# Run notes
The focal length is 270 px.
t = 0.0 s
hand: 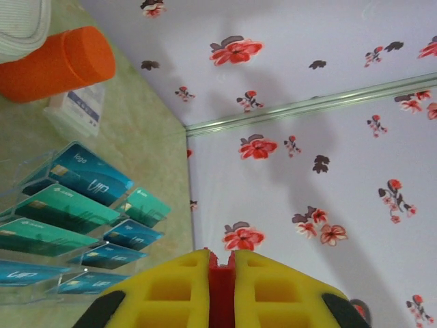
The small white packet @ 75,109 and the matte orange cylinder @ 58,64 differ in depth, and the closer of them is the matte orange cylinder.
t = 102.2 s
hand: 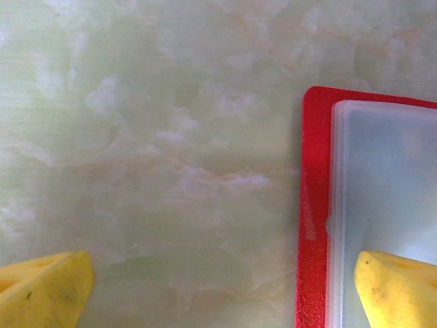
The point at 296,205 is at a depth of 107 millimeters.
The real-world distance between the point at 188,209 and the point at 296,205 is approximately 43 millimeters.
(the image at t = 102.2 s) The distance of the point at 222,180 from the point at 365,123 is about 60 millimeters.
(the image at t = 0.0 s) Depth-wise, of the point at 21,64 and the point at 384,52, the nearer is the point at 21,64.
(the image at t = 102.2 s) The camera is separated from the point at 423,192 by 106 millimeters.
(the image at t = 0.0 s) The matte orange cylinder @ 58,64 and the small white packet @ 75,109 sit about 100 millimeters from each other.
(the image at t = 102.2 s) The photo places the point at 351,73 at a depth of 116 millimeters.
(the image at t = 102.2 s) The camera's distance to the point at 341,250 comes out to 101 millimeters.
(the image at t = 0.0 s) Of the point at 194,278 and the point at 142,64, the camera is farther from the point at 142,64.
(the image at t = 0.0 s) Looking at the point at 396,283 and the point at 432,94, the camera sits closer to the point at 396,283.
